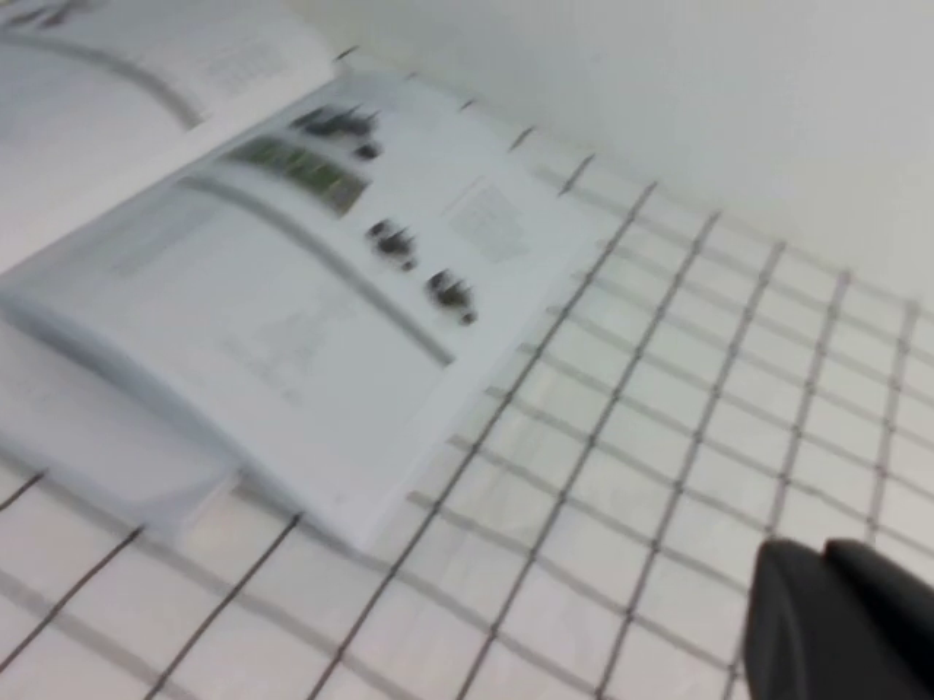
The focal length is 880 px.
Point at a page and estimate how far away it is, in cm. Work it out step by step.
Location: (315, 298)
Endpoints: (187, 171), (483, 382)
Size in pixels = √((483 - 187)² + (382 - 171)²) = 364 px
Real size ≈ 19.3 cm
Depth = focal length · real size / size in pixels = 880 · 19.3 / 364 = 46.7 cm
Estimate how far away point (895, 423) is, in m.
0.529
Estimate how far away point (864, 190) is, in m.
0.588
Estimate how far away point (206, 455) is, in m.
0.374
